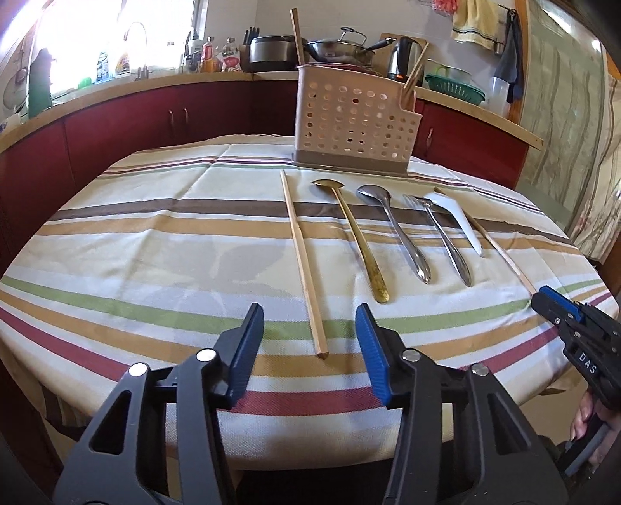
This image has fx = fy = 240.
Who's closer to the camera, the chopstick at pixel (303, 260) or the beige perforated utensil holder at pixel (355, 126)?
The chopstick.
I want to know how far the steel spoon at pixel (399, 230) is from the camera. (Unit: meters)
0.210 meters.
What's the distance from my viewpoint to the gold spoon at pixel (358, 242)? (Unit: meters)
0.188 meters.
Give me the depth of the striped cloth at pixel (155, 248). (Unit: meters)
0.164 meters.
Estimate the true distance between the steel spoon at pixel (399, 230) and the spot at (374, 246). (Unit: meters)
0.037 meters.
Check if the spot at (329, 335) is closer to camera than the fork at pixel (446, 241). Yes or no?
Yes.
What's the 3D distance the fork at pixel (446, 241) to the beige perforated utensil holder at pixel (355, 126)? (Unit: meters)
0.196 meters.
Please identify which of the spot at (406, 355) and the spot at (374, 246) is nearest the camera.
The spot at (406, 355).
